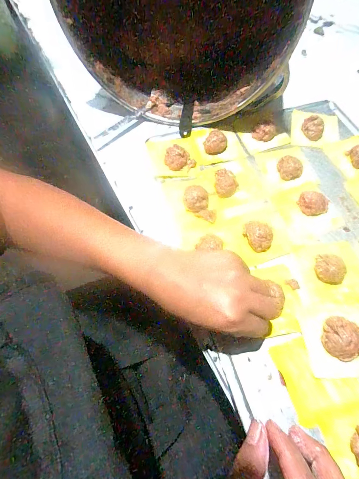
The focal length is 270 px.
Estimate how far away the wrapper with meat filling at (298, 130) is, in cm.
42.4
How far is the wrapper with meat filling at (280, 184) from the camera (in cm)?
38.9
